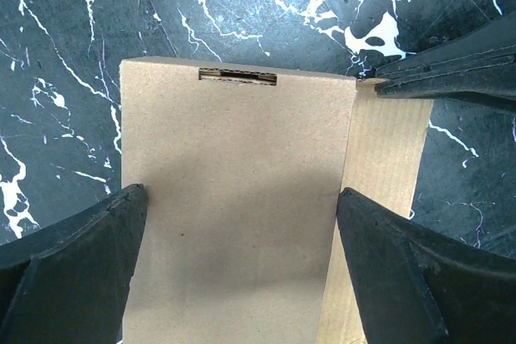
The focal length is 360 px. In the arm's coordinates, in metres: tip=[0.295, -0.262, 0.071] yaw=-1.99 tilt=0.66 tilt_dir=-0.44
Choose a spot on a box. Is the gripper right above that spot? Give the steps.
Box: pixel (238, 148)
Spot straight below the gripper: (240, 194)
Offset right in the image ~ 0.000 m
Offset up in the image ~ 0.021 m
Image right, in the arm's axes = (cos(yaw), sin(yaw)) = (cos(-1.99), sin(-1.99)) = (-0.407, -0.913)
Image up, in the arm's axes = (-sin(yaw), cos(yaw)) = (0.913, -0.407)
Move = offset right * image right + offset up * image up = 0.000 * (-0.407, -0.913) + 0.021 * (0.913, -0.407) = (0.019, -0.009) m
Goal = tip + move = (0.295, -0.262) + (0.019, -0.009) = (0.314, -0.271) m
Distance to move = sqrt(0.019**2 + (-0.009)**2) = 0.021 m
Lined up (within 0.02 m)? 0.021 >= 0.02, so no
